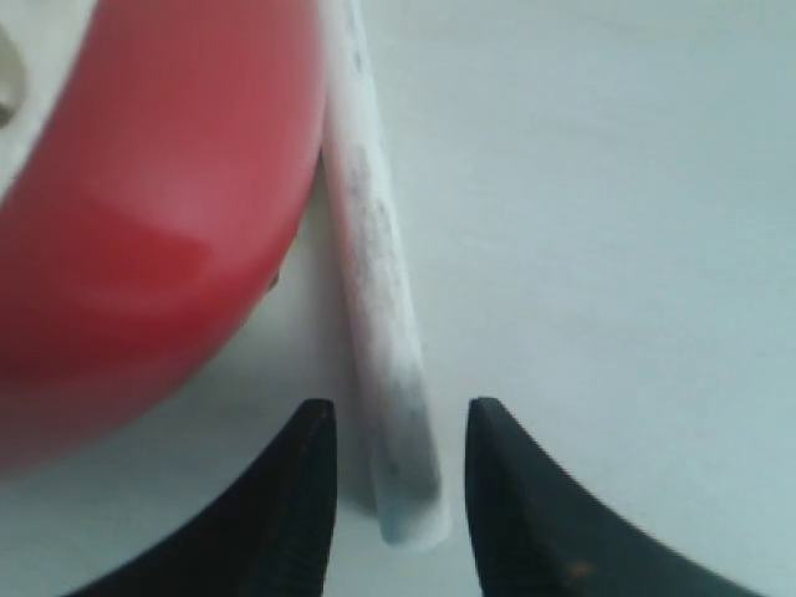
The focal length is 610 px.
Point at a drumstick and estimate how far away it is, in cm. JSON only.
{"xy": [399, 434], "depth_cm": 12.8}
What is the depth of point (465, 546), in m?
0.135
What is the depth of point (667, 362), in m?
0.137
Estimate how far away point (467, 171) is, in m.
0.143
